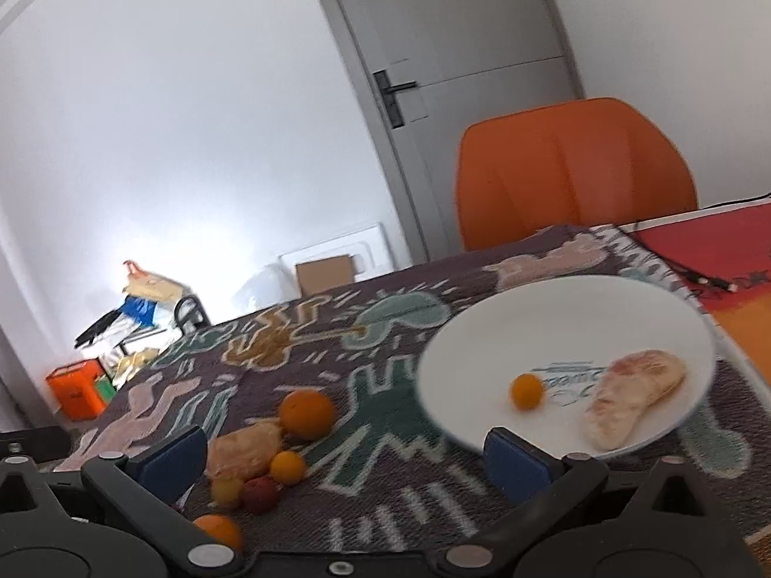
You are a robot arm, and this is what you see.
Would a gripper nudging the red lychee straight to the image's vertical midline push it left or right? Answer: Right
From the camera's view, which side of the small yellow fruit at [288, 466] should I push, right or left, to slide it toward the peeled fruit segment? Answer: Left
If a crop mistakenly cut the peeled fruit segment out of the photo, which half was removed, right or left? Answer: Right
